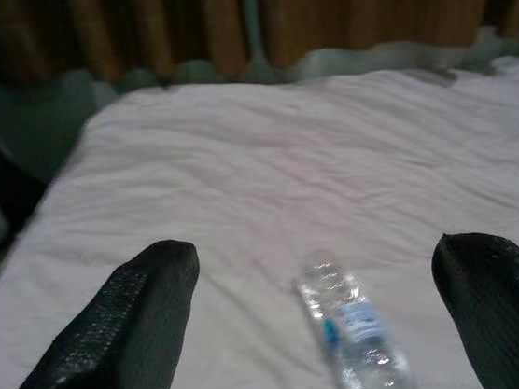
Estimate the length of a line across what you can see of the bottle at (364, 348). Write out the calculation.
Actual size ≈ 6.2 cm
Endpoints: (331, 369), (387, 335)
Size in the image = sqrt((387 - 331)^2 + (369 - 335)^2) = 66 px
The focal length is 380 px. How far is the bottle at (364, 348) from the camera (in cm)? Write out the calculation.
Distance from the camera = focal length * actual size / size in the image = 380 * 6.2 / 66 = 35.7 cm
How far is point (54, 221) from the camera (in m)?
0.541
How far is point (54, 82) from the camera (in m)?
0.867
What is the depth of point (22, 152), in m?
0.937
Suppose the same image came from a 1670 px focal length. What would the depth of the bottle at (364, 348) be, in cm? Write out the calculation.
Distance from the camera = focal length * actual size / size in the image = 1670 * 6.2 / 66 = 156.9 cm
